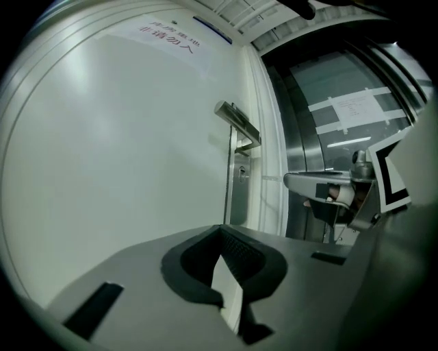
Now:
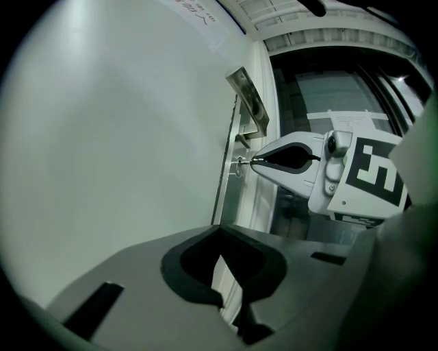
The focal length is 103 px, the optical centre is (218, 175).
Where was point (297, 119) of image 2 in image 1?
[299, 113]
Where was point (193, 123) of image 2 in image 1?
[200, 148]
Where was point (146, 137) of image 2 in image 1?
[170, 166]
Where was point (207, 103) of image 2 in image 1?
[207, 129]
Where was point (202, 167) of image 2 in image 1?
[212, 179]
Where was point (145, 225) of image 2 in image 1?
[176, 223]
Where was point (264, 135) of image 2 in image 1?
[260, 144]
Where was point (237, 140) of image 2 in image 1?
[236, 152]
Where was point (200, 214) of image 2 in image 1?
[215, 213]
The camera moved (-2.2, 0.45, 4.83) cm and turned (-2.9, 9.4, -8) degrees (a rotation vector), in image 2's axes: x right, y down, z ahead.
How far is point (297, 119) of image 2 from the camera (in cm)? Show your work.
Same point in image 1: (299, 113)
Lens distortion: too large to triangulate
Depth by eye ≈ 53.0 cm
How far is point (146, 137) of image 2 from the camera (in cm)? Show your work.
Same point in image 1: (170, 166)
Lens distortion: too large to triangulate
Depth by eye ≈ 8.5 cm
